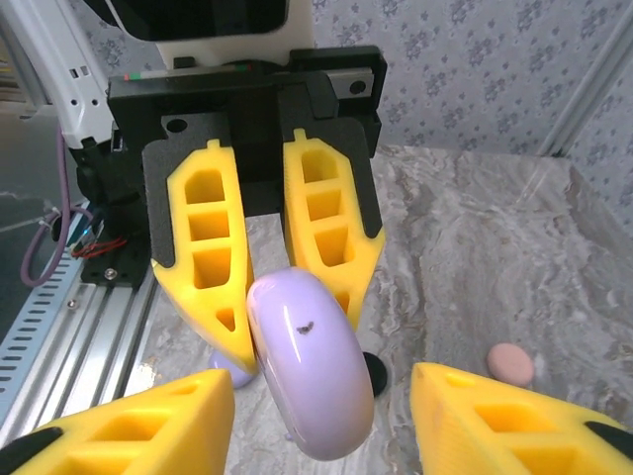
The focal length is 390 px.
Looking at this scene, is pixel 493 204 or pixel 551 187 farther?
pixel 551 187

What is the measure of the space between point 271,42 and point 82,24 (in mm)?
674

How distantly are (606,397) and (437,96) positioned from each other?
0.553 meters

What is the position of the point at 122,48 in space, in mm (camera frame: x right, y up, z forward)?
(-334, 322, 652)

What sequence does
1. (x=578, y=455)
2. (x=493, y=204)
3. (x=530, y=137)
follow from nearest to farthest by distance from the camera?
(x=578, y=455), (x=493, y=204), (x=530, y=137)

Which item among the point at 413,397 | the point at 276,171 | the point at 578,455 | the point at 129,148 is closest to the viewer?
the point at 578,455

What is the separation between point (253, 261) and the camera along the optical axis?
0.509m

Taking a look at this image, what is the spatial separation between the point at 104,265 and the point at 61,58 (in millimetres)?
229

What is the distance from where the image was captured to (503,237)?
59.0 cm

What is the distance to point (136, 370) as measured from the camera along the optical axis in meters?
0.398

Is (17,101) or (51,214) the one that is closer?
(51,214)

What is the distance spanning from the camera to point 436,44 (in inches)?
26.20

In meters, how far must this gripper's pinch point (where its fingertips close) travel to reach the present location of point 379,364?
0.339

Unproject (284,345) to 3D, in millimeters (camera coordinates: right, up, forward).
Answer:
(-7, -24, 85)

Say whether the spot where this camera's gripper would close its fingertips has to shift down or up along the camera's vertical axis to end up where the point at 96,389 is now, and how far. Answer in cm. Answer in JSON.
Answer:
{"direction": "down", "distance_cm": 11.5}

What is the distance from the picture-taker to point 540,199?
667 mm

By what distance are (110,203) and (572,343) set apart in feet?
1.892

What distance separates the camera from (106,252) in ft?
1.555

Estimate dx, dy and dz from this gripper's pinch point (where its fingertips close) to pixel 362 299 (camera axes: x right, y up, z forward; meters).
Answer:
(0.011, 0.018, 0.014)

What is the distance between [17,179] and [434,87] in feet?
2.338

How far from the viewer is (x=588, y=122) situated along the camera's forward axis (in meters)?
0.747

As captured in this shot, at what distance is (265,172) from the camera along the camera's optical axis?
0.503ft

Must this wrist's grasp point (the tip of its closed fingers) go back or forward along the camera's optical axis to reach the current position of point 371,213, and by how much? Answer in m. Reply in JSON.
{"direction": "forward", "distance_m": 0.021}

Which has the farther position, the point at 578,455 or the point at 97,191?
the point at 97,191

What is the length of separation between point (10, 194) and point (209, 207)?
0.601 metres

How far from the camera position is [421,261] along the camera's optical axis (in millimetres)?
540

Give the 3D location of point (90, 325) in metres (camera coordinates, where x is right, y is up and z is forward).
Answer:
(-0.253, -0.097, 0.427)
